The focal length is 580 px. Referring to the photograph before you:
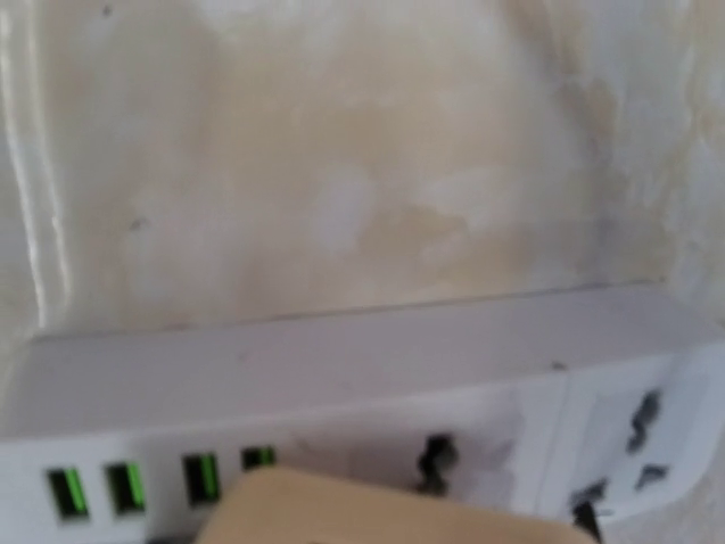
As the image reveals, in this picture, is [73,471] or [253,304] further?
[253,304]

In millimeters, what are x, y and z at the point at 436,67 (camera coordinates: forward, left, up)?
(104, -14, 38)

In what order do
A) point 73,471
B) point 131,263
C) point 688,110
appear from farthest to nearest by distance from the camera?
point 688,110 > point 131,263 > point 73,471

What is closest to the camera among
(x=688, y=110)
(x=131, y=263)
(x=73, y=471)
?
(x=73, y=471)

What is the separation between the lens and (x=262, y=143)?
0.331ft

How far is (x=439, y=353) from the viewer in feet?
0.355

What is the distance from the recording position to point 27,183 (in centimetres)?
9.1

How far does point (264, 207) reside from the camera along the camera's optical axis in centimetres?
10.6

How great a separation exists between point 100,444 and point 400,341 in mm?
57

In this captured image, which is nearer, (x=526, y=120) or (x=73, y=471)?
(x=73, y=471)

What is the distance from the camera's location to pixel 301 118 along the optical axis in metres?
0.101

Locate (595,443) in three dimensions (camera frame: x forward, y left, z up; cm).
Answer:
(11.4, -4.9, -3.6)

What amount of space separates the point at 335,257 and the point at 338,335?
1.5cm

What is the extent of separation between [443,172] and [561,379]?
0.150ft

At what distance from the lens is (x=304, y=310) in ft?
0.382

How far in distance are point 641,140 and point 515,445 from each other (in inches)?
2.92

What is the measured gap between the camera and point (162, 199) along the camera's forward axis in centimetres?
10.0

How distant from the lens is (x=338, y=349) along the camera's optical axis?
0.353 feet

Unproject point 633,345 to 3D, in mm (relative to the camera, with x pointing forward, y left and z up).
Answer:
(114, -56, -15)

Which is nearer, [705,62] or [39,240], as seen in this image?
[39,240]

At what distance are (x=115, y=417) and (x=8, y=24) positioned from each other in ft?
0.215

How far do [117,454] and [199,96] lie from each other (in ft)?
0.197

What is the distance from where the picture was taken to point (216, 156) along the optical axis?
99 mm
